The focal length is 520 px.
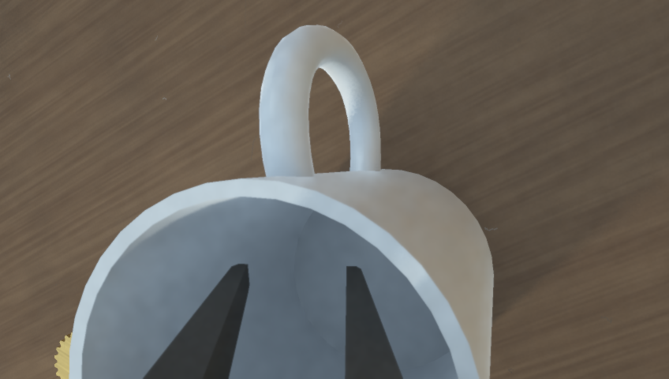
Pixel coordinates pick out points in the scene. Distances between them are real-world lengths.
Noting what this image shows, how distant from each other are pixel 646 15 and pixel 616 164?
4.8cm

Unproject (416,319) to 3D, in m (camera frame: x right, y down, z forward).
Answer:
(0.030, 0.048, 0.190)

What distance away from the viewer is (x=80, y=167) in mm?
238

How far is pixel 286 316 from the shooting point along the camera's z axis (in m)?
0.189

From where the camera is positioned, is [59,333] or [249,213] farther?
[59,333]

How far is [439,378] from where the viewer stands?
16.6 cm

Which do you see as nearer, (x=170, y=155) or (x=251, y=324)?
(x=251, y=324)

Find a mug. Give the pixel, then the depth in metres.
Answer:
[299,250], 0.203 metres

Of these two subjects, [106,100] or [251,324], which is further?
[106,100]

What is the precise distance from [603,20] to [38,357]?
281 mm

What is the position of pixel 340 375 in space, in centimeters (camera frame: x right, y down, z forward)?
(0.2, 6.6, 18.4)

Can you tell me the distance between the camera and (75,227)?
240 millimetres

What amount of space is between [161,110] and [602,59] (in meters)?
0.171

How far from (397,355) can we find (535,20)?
0.421 feet

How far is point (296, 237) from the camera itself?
19.9 centimetres

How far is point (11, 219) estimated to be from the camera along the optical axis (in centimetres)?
25.2

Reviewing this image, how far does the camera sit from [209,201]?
93mm

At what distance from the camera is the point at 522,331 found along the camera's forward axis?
0.183 metres
